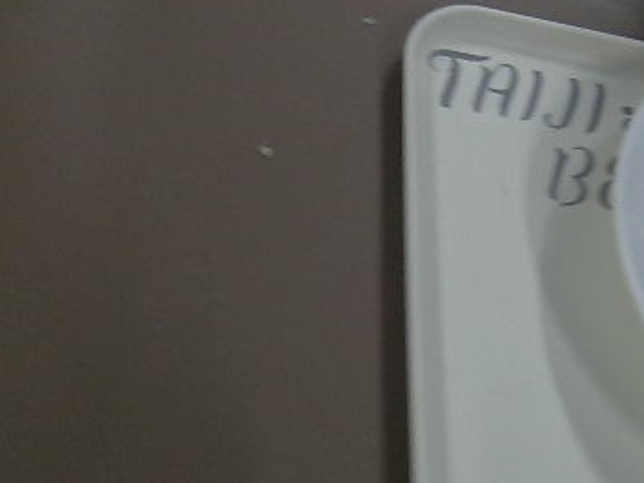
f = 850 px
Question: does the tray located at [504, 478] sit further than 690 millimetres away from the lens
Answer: No

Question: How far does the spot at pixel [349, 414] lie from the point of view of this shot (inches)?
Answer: It's roughly 11.3 inches from the lens.

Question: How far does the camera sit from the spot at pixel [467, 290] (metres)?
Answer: Around 0.315 metres.

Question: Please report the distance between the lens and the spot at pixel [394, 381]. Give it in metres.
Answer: I'd say 0.294 metres.

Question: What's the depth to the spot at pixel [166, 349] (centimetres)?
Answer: Estimated at 28.7 centimetres.

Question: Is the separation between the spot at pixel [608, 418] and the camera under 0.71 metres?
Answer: Yes

